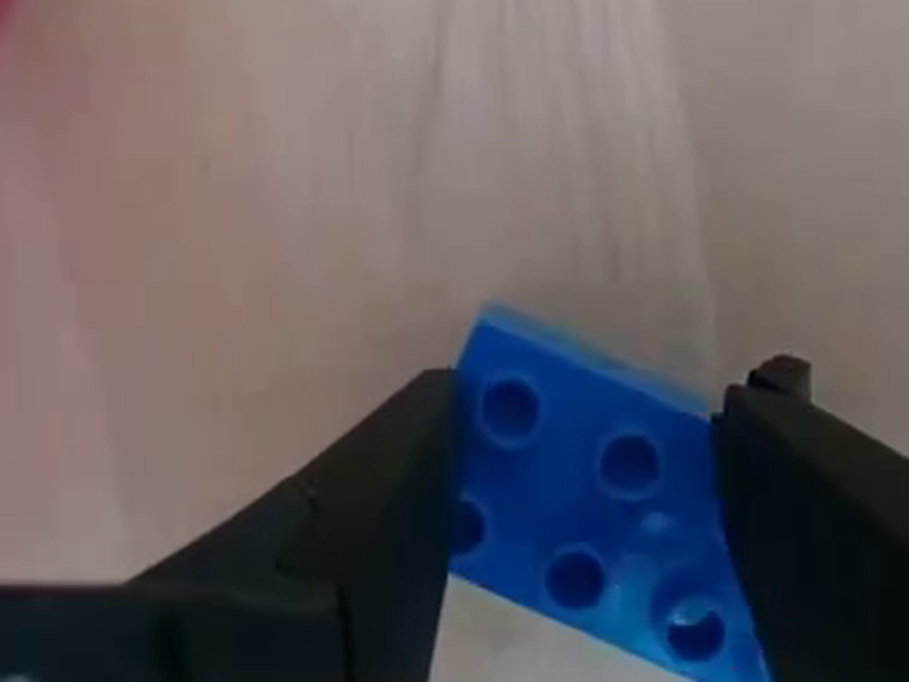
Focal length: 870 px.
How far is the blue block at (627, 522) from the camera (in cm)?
10.5
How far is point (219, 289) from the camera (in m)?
0.12
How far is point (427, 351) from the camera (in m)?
0.12
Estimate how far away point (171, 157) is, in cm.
11.8
